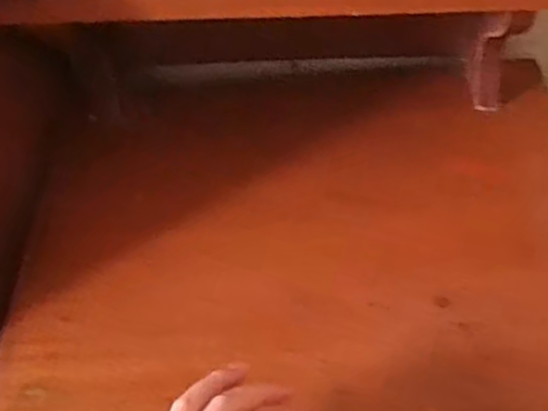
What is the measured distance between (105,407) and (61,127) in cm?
25.5

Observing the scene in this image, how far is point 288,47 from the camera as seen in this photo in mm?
741

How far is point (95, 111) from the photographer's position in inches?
26.14

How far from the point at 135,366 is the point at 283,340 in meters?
0.11

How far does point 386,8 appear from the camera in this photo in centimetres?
52.5

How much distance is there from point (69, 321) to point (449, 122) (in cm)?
37.1

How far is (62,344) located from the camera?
54.2 centimetres

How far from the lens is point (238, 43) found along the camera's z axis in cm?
73.3

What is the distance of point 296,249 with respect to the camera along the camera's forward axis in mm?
585

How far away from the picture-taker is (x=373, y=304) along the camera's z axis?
54.3 centimetres

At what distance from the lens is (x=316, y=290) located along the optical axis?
558 millimetres

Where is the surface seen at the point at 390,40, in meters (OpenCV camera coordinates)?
(0.123, -0.174, 0.731)

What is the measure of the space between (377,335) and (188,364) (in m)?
0.14

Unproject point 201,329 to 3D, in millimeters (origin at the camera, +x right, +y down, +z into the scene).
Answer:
(-52, 93, 546)

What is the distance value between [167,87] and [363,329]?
32.2 cm

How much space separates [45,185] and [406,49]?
378 mm

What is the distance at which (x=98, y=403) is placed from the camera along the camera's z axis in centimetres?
51.4

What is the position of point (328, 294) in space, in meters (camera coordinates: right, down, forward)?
(0.044, 0.069, 0.555)
